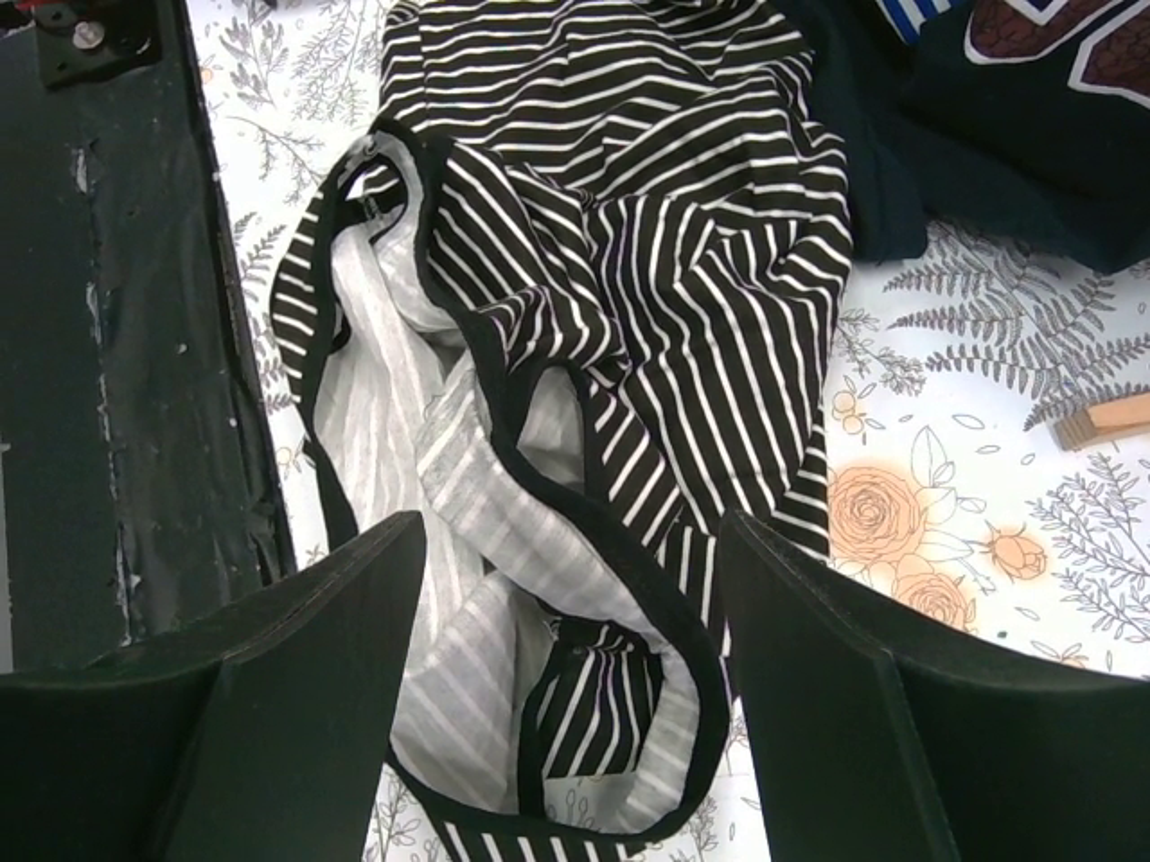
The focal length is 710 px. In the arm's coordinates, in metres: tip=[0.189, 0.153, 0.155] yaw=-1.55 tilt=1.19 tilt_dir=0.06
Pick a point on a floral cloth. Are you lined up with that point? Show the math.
Floral cloth: pixel (1012, 537)
Going straight down, the gripper lands at: (591, 561)
Gap right in the picture ≈ 0.155 m
Gap up in the picture ≈ 0.020 m
Picture right, in the arm's axes = (cos(yaw), sin(yaw)) = (cos(-1.55), sin(-1.55)) = (0.021, -1.000)
Picture up, in the arm's axes = (-sin(yaw), cos(yaw)) = (1.000, 0.021)
Move = gap right × picture right + gap up × picture up = 0.155 × (0.021, -1.000) + 0.020 × (1.000, 0.021) = (0.023, -0.155) m
Target = tip + move = (0.189, 0.153) + (0.023, -0.155) = (0.212, -0.002) m
Length of the move = √(0.023² + (-0.155)²) = 0.157 m
Lined up (within 0.02 m)? 0.157 ≥ 0.02, so no
